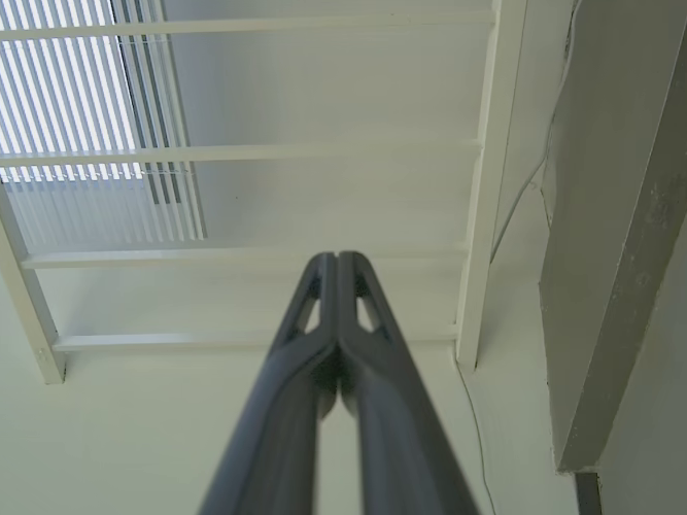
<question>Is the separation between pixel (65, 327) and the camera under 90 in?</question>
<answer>yes</answer>
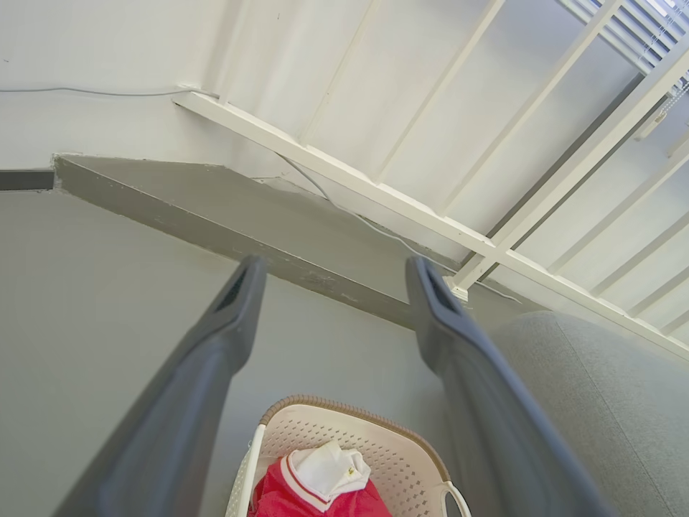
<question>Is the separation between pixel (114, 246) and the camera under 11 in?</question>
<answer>no</answer>
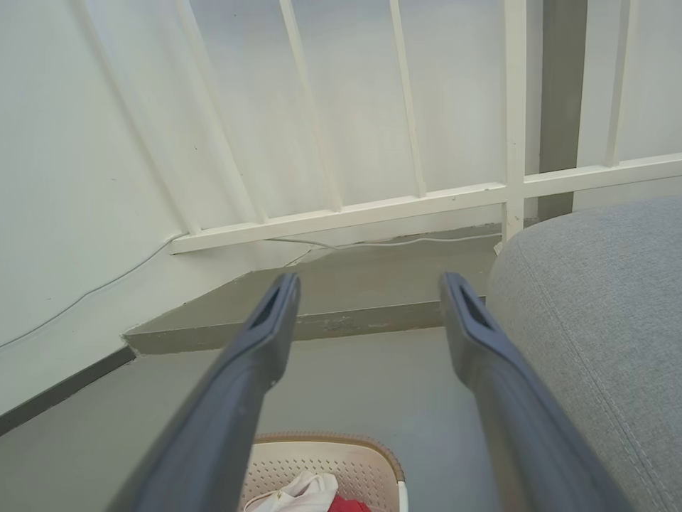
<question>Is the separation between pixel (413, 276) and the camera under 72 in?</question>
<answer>yes</answer>
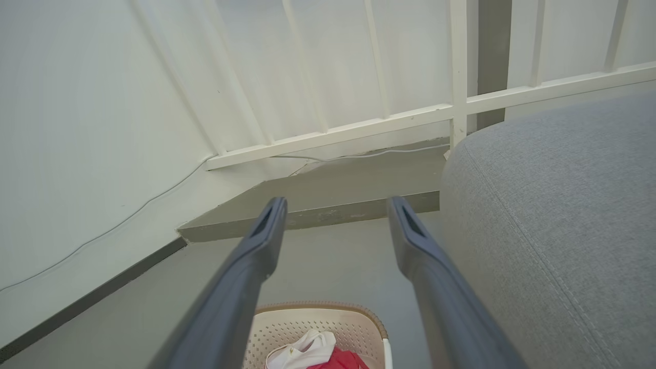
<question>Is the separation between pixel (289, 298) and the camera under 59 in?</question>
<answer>yes</answer>
